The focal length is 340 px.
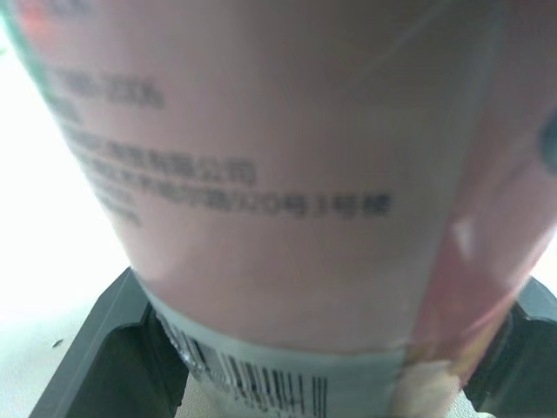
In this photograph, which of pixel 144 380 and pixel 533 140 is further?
pixel 144 380

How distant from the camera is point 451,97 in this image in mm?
36

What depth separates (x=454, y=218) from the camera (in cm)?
4.3

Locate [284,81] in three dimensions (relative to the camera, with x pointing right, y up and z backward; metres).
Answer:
(0.000, 0.013, -0.035)

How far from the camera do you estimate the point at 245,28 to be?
0.033m

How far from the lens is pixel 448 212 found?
0.139 feet

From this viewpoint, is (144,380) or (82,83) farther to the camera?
(144,380)

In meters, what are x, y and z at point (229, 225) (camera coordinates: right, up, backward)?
(-0.007, -0.002, -0.045)

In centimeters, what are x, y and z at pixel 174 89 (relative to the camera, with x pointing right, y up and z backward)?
(-1.2, 1.3, -3.8)

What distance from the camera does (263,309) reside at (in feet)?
0.168

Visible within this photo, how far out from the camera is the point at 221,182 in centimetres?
4.2

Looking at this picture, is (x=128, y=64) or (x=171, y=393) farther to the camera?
(x=171, y=393)

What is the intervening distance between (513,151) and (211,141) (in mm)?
36

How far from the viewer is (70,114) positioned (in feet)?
0.154

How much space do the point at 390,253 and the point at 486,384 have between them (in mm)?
43

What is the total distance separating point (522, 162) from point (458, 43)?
19mm

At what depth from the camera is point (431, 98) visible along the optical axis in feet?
0.117

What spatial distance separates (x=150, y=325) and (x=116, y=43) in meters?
0.045

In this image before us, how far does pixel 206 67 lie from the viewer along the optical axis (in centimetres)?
3.5

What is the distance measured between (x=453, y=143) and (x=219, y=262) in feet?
0.110
